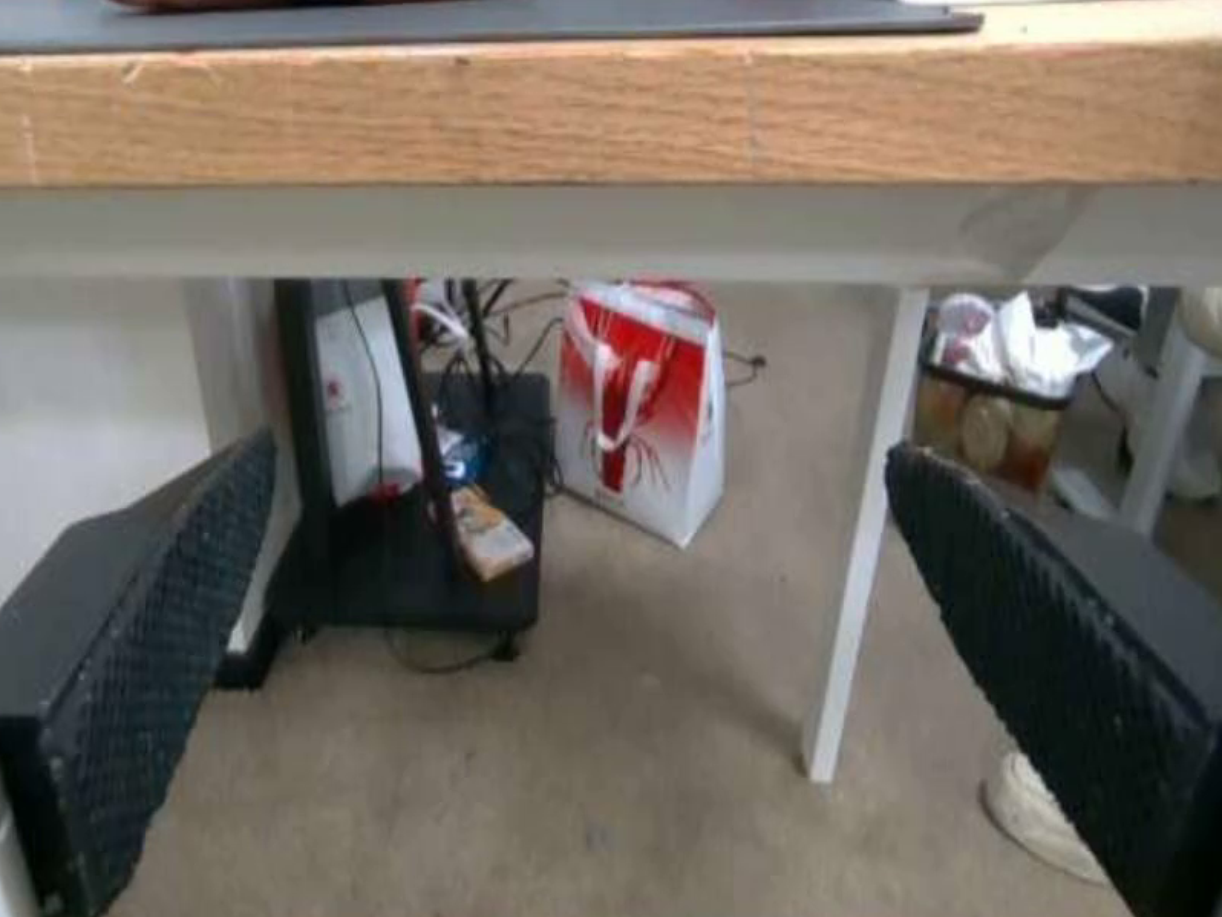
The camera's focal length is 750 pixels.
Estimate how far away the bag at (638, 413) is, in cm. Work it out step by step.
Physical size ≈ 33.0 cm
Edges: (556, 412), (724, 416)
Size in pixels = √((724 − 556)² + (416 − 412)²) = 168 px
Depth = focal length × physical size ÷ size in pixels = 750 × 33.0 ÷ 168 = 147.3 cm
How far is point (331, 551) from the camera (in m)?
1.27
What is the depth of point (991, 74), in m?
0.16
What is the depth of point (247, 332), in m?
1.11
